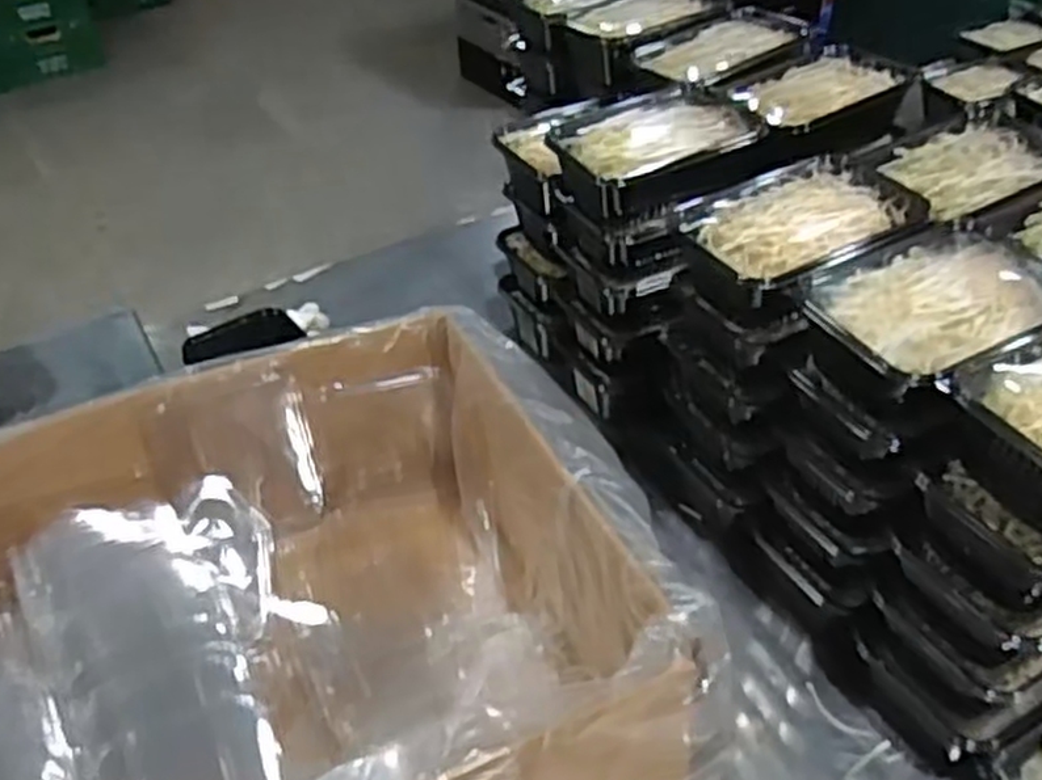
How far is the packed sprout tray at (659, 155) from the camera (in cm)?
88.6
